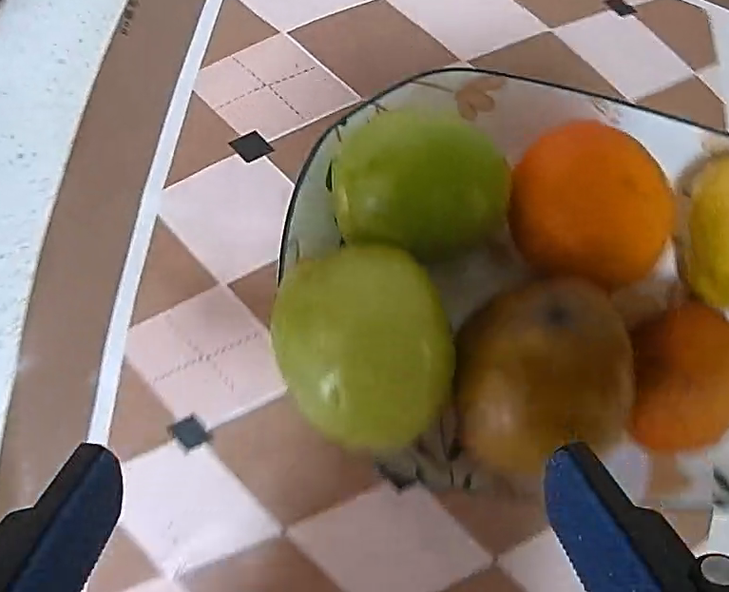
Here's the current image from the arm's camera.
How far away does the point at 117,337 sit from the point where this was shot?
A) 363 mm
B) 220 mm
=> B
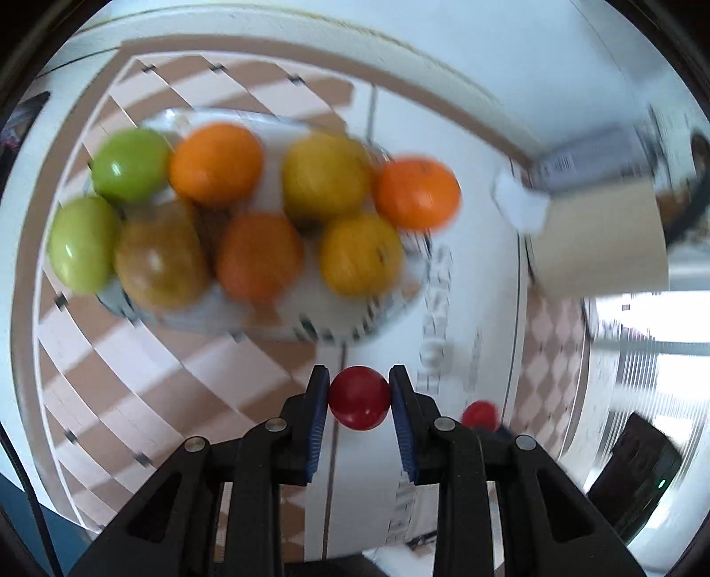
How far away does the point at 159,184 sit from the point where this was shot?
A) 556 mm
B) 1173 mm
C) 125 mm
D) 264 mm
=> C
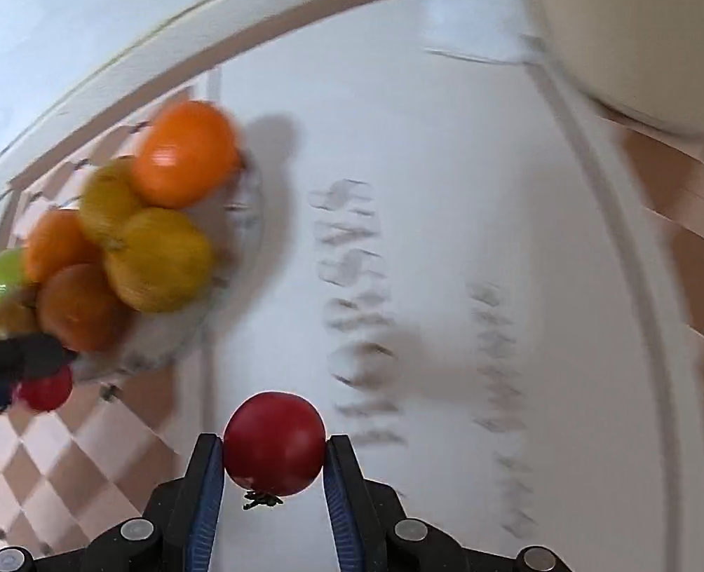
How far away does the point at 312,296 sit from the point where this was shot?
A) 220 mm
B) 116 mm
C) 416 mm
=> A
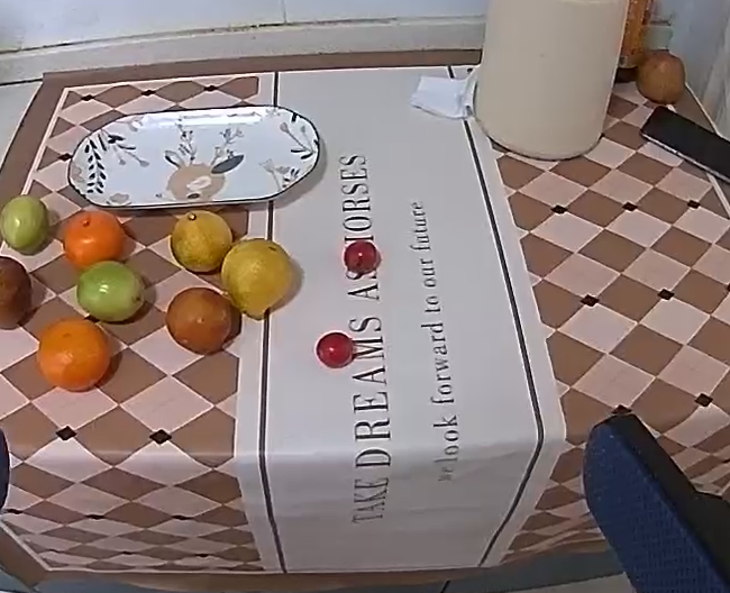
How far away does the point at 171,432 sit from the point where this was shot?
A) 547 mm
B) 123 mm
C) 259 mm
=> A
